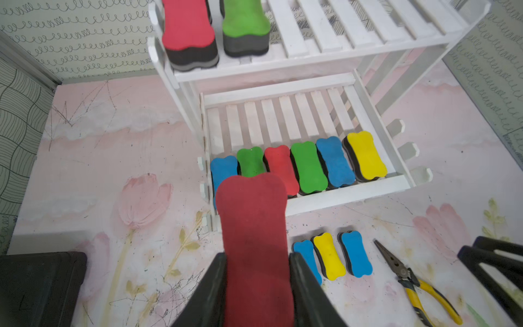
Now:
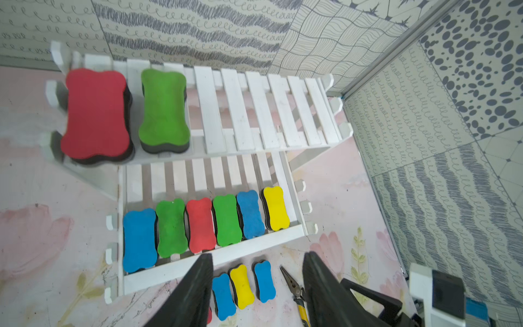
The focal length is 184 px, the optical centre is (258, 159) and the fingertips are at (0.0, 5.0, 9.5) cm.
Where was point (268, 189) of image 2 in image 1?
[353, 135]
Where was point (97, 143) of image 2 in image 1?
[188, 35]
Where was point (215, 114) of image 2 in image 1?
[292, 21]
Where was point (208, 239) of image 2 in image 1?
[291, 184]
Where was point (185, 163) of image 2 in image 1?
[257, 112]
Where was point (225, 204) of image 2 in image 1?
[304, 151]
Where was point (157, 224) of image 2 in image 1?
[240, 169]
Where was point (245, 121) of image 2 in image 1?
[326, 23]
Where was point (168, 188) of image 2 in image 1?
[245, 141]
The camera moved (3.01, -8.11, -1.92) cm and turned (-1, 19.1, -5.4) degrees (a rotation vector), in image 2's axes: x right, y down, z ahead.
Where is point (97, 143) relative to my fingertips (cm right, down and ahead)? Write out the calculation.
Match in image 1: (188, 35)
Lens distortion: small
Corrected for the turn = (188, 35) rotated by (1, -19.1, 5.4) degrees = (119, -7)
Shift in y = -7 − 143 = -150 px
Pixels from centre = -7 − 159 = -166 px
Depth = (focal length × move down − pixels from centre × move ahead) / shift = (184 × (-8.11) − (-166) × (-1.92)) / (-150) = (-1492.24 − 318.72) / (-150) = -1810.96 / (-150) = 12.1 cm
Right of the camera = (x − centre x) × depth / focal length = (97 − 258) × 12.1 / 184 = -10.6 cm
Down from the camera = (y − centre y) × depth / focal length = (143 − 159) × 12.1 / 184 = -1.1 cm
Offset = (right, down, depth) − fingertips = (-10.6, -1.1, 12.1) − (0.0, 5.0, 9.5) = (-10.6, -6.1, 2.6) cm
Between the fingers? no
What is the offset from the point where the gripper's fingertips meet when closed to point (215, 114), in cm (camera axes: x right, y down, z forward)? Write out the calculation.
Match in image 1: (292, 21)
Lens distortion: small
Corrected for the turn = (292, 21) rotated by (1, -19.1, 5.4) degrees = (243, 19)
Shift in y = 19 − 114 = -95 px
Pixels from centre = 19 − 159 = -140 px
Depth = (focal length × move down − pixels from centre × move ahead) / shift = (184 × (-8.11) − (-140) × (-1.92)) / (-95) = (-1492.24 − 268.8) / (-95) = -1761.04 / (-95) = 18.5 cm
Right of the camera ≈ -4.3 cm
Down from the camera ≈ -4.2 cm
Offset = (right, down, depth) − fingertips = (-4.3, -4.2, 18.5) − (0.0, 5.0, 9.5) = (-4.3, -9.2, 9.0) cm
Between the fingers? no
